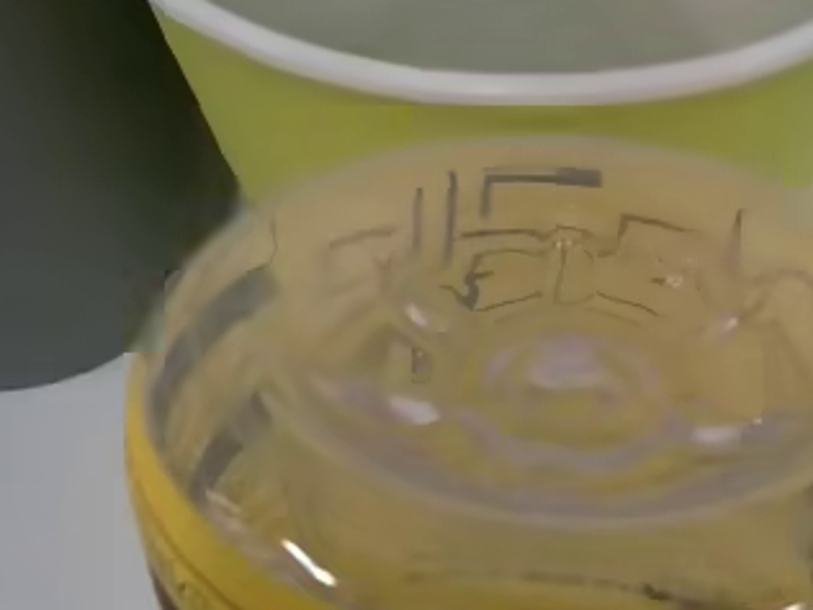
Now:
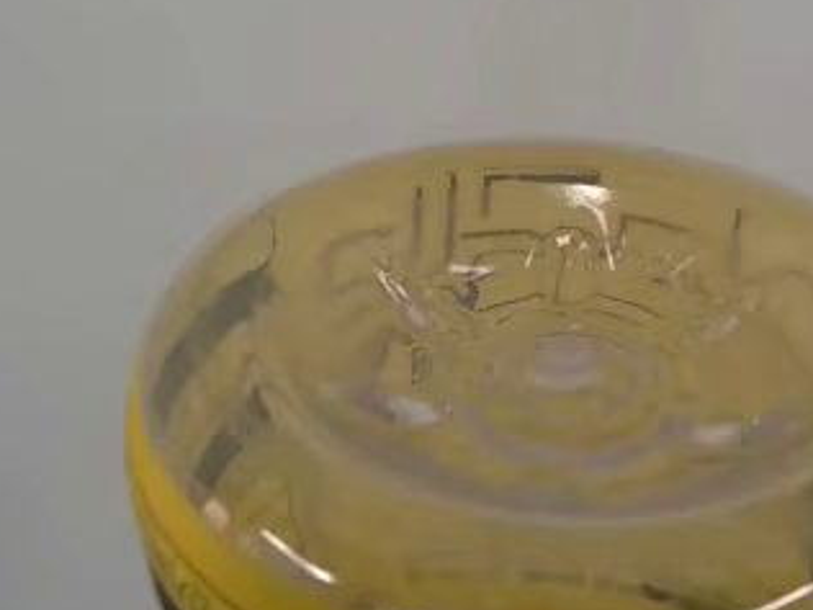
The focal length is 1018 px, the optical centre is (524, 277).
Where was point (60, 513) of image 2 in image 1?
out of view
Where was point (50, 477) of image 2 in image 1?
out of view
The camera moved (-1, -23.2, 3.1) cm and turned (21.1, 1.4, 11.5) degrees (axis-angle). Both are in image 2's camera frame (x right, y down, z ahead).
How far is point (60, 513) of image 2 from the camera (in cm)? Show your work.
In image 1: out of view, so can't triangulate
Depth by eye ≈ 27.6 cm
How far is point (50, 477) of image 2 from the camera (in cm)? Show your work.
In image 1: out of view, so can't triangulate
Depth by eye ≈ 27.0 cm
